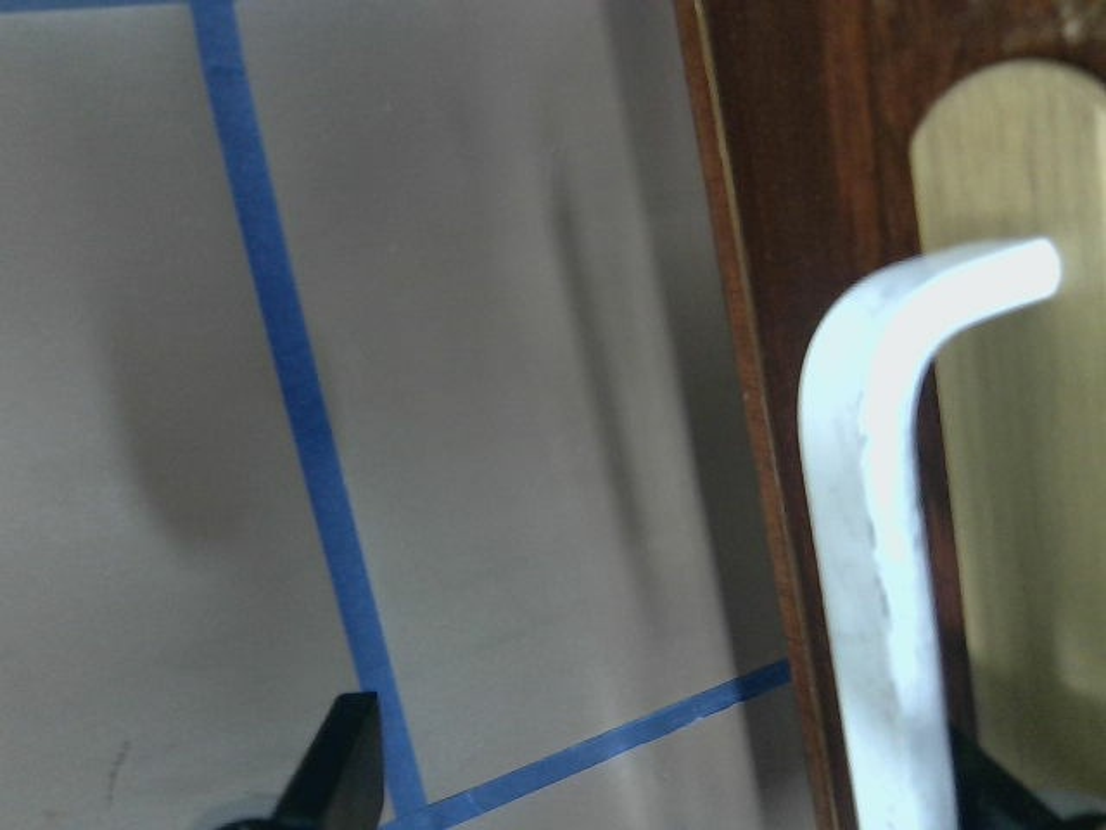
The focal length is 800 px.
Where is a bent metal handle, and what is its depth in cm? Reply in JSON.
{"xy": [873, 346], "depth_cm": 12.0}
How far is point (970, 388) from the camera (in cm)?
14.1
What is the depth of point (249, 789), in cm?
22.5
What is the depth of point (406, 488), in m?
0.231
